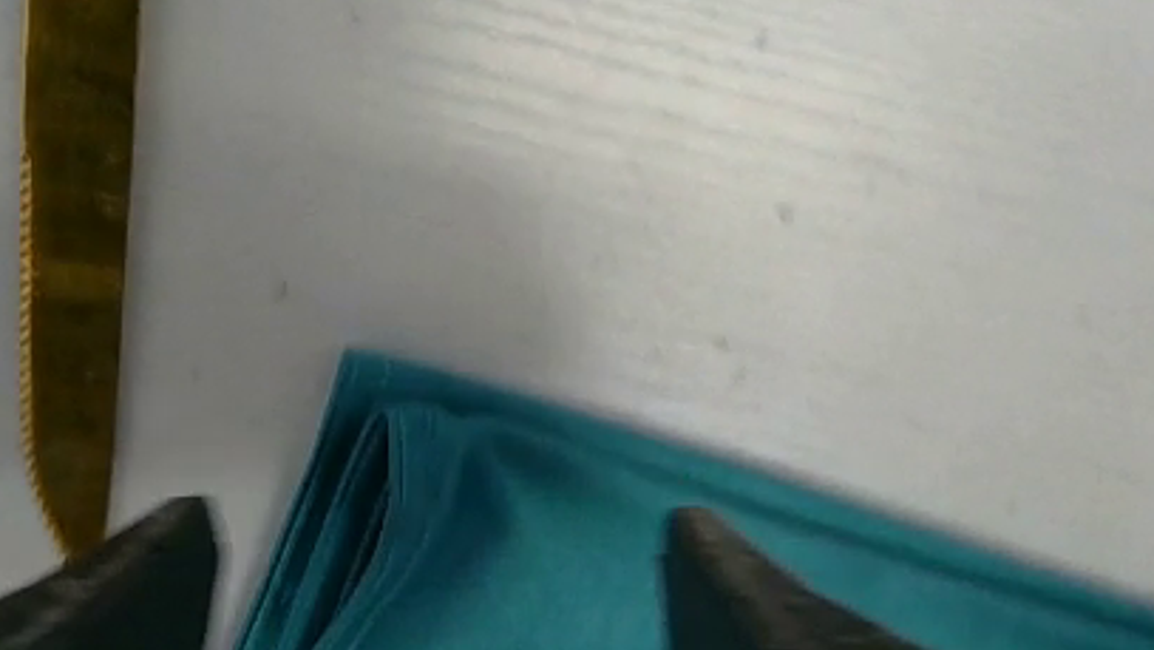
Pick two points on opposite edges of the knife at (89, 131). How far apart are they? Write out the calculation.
Physical size ≈ 1.5 cm
Edge pixels: (23, 127), (130, 135)
Size in the image = √((130 − 23)² + (135 − 127)²) = 107 px
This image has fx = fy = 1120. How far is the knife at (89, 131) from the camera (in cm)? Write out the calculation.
Distance from the camera = focal length × physical size / size in the image = 1120 × 1.5 / 107 = 15.7 cm
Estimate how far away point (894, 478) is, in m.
0.195
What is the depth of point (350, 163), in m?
0.169
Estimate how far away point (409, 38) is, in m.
0.164
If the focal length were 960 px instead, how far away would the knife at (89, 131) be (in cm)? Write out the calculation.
Distance from the camera = focal length × physical size / size in the image = 960 × 1.5 / 107 = 13.5 cm
